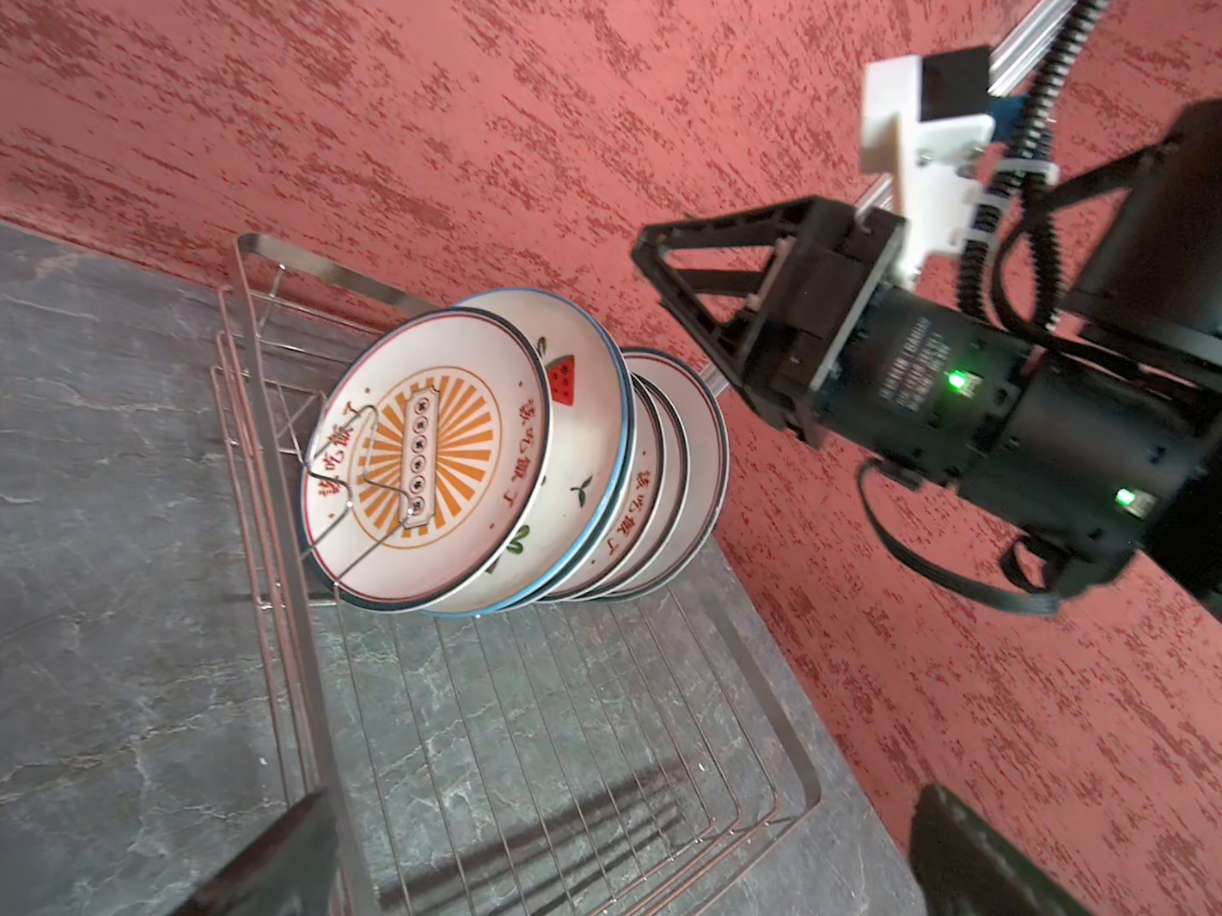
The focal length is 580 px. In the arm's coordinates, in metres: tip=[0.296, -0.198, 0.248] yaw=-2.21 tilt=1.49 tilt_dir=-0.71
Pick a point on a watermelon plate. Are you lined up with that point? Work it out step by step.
Watermelon plate: pixel (573, 443)
Spot straight below the gripper: below the image
Error right in the image ~ 0.028 m
Error up in the image ~ 0.257 m
Image right, in the arm's axes = (cos(yaw), sin(yaw)) = (cos(-2.21), sin(-2.21)) = (-0.597, -0.803)
Image up, in the arm's axes = (-sin(yaw), cos(yaw)) = (0.803, -0.597)
Move = error right * image right + error up * image up = 0.028 * (-0.597, -0.803) + 0.257 * (0.803, -0.597) = (0.190, -0.176) m
Target = tip + move = (0.296, -0.198) + (0.190, -0.176) = (0.486, -0.374) m
Distance to move = sqrt(0.190**2 + (-0.176)**2) = 0.259 m
Lined up (within 0.02 m)? 0.259 >= 0.02, so no
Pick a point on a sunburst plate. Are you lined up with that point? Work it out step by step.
Sunburst plate: pixel (422, 460)
Spot straight below the gripper: below the image
Error right in the image ~ -0.036 m
Error up in the image ~ 0.258 m
Image right, in the arm's axes = (cos(yaw), sin(yaw)) = (cos(-2.21), sin(-2.21)) = (-0.597, -0.803)
Image up, in the arm's axes = (-sin(yaw), cos(yaw)) = (0.803, -0.597)
Move = error right * image right + error up * image up = -0.036 * (-0.597, -0.803) + 0.258 * (0.803, -0.597) = (0.229, -0.125) m
Target = tip + move = (0.296, -0.198) + (0.229, -0.125) = (0.525, -0.323) m
Distance to move = sqrt(0.229**2 + (-0.125)**2) = 0.261 m
Lined up (within 0.02 m)? 0.261 >= 0.02, so no
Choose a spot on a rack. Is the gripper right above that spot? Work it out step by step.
Rack: pixel (564, 783)
Spot straight below the gripper: below the image
Error right in the image ~ 0.150 m
Error up in the image ~ 0.179 m
Image right, in the arm's axes = (cos(yaw), sin(yaw)) = (cos(-2.21), sin(-2.21)) = (-0.597, -0.803)
Image up, in the arm's axes = (-sin(yaw), cos(yaw)) = (0.803, -0.597)
Move = error right * image right + error up * image up = 0.150 * (-0.597, -0.803) + 0.179 * (0.803, -0.597) = (0.054, -0.227) m
Target = tip + move = (0.296, -0.198) + (0.054, -0.227) = (0.350, -0.425) m
Distance to move = sqrt(0.054**2 + (-0.227)**2) = 0.233 m
Lined up (within 0.02 m)? 0.233 >= 0.02, so no
